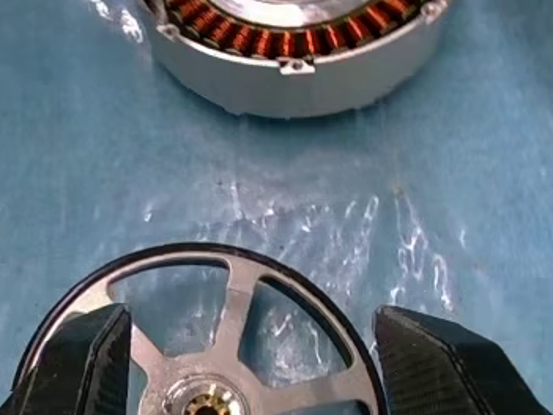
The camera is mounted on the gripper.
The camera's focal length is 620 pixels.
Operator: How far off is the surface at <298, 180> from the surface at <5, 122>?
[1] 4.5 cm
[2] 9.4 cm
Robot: [2]
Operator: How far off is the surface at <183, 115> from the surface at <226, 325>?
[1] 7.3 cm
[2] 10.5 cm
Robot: [1]
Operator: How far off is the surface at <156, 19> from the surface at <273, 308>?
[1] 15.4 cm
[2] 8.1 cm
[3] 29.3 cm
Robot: [2]
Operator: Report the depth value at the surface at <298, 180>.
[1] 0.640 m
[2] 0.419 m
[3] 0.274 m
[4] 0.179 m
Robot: [4]
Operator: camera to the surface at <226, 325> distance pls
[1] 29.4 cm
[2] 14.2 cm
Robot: [2]
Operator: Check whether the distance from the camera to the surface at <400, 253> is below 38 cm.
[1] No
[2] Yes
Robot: [2]
